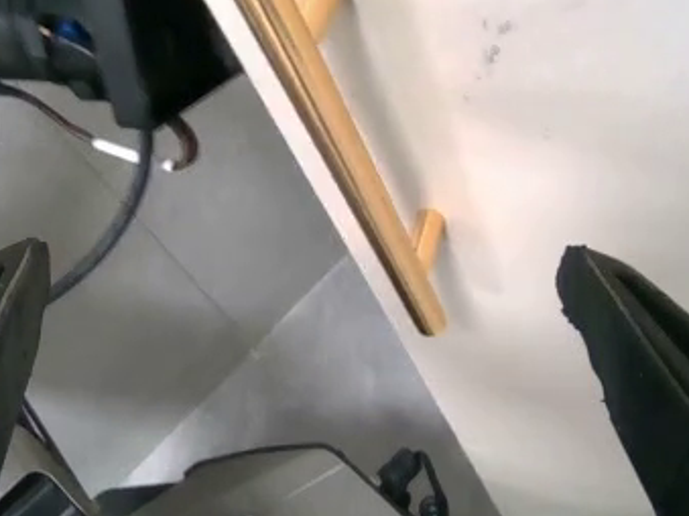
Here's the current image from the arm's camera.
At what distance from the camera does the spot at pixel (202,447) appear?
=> 99.0 centimeters
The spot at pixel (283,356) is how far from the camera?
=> 100.6 centimeters
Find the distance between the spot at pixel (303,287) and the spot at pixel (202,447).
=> 29.2 centimeters
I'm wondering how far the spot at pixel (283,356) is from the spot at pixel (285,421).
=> 10.1 centimeters
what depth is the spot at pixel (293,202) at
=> 93.4 centimeters
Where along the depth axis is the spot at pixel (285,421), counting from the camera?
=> 95.4 centimeters
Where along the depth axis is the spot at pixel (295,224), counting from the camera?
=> 95.6 centimeters
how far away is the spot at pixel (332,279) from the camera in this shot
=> 103.2 centimeters
